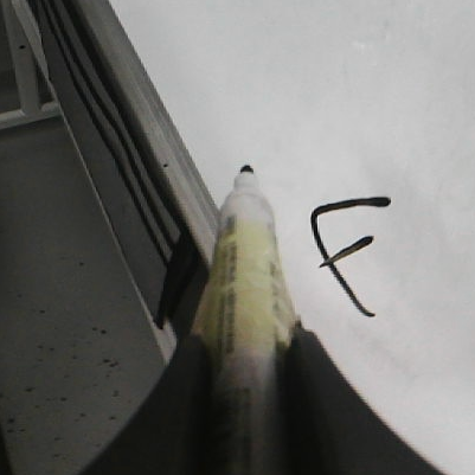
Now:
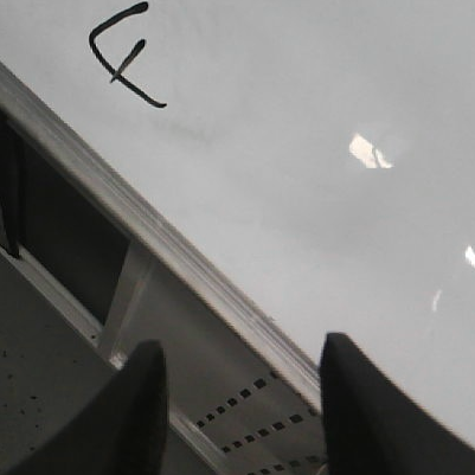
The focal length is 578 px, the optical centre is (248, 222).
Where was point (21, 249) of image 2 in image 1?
[167, 323]
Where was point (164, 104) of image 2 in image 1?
[371, 314]
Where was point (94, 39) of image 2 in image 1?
[316, 216]
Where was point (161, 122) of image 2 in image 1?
[362, 332]
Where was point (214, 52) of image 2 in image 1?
[453, 282]
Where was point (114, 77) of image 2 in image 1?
[325, 263]
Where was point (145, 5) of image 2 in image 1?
[386, 201]
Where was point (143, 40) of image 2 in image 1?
[371, 238]
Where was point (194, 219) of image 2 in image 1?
hidden
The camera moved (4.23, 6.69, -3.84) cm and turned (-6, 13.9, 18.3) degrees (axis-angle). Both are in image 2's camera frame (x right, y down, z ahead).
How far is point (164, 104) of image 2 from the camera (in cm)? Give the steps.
In image 1: (371, 314)
Lens distortion: small
With the camera's turn undone = (371, 314) rotated by (6, -13.9, -18.3) degrees = (243, 232)
Shift in y = 232 - 104 = 128 px
Pixels from centre = 232 - 222 = 10 px
Depth = (focal length · move down - pixels from centre · move ahead) / shift = (578 · 6.69 - 10 · (-3.84)) / 128 = (3866.82 - (-38.4)) / 128 = 3905.22 / 128 = 30.5 cm
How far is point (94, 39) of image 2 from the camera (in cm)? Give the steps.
In image 1: (316, 216)
Lens distortion: small
With the camera's turn undone = (316, 216) rotated by (6, -13.9, -18.3) degrees = (162, 157)
Shift in y = 157 - 39 = 118 px
Pixels from centre = 157 - 222 = -65 px
Depth = (focal length · move down - pixels from centre · move ahead) / shift = (578 · 6.69 - (-65) · (-3.84)) / 118 = (3866.82 - 249.6) / 118 = 3617.22 / 118 = 30.7 cm
